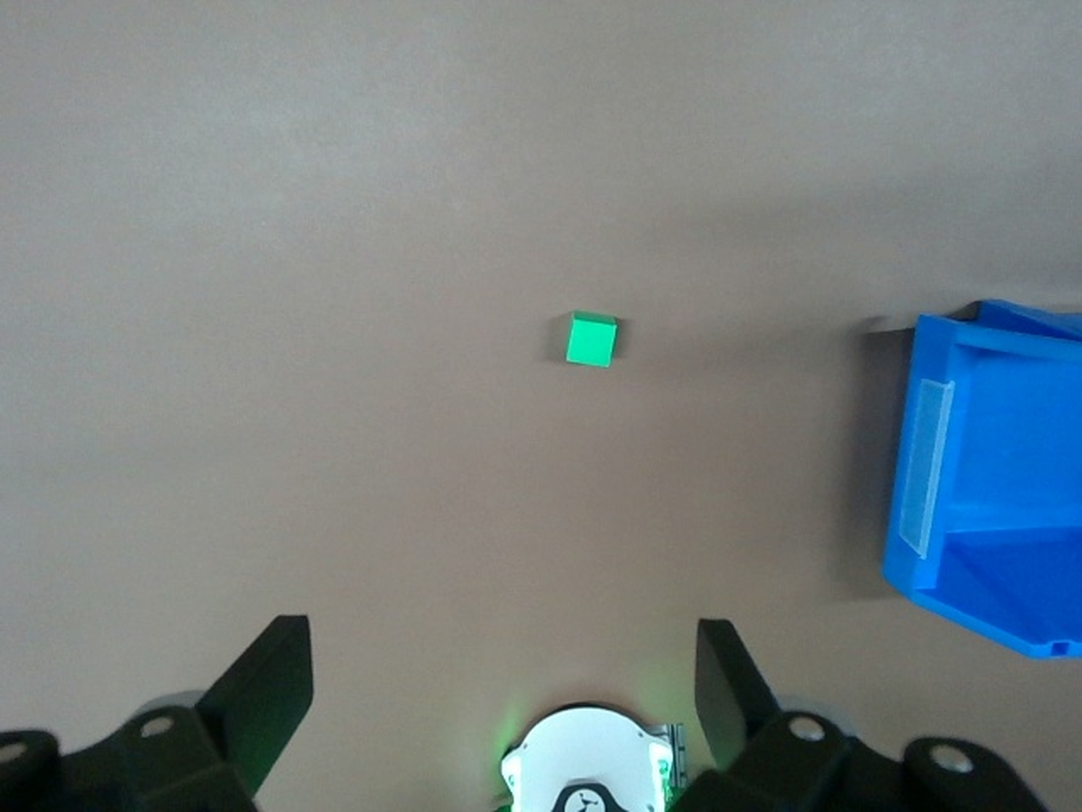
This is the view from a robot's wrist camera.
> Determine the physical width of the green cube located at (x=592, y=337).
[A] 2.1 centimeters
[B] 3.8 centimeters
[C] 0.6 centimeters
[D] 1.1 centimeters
[B] 3.8 centimeters
